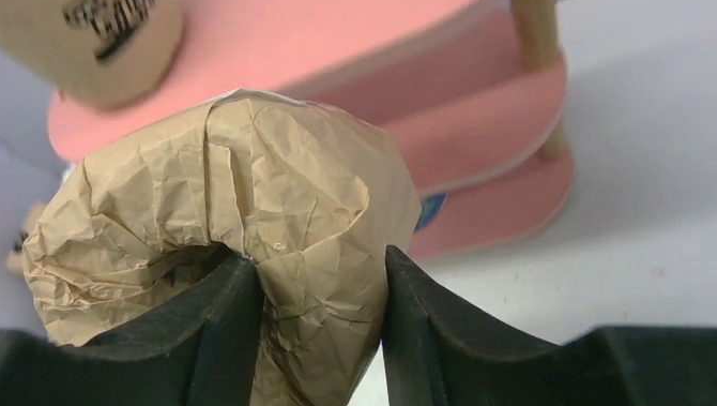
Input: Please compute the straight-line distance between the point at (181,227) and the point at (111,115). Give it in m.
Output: About 0.245 metres.
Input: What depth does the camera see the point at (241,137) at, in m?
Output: About 0.120 metres.
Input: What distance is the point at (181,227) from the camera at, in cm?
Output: About 12.3 centimetres.
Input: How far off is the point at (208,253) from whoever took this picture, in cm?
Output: About 14.2 centimetres.
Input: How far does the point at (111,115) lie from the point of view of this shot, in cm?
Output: About 31.9 centimetres.
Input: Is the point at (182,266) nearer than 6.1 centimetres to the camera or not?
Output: No.
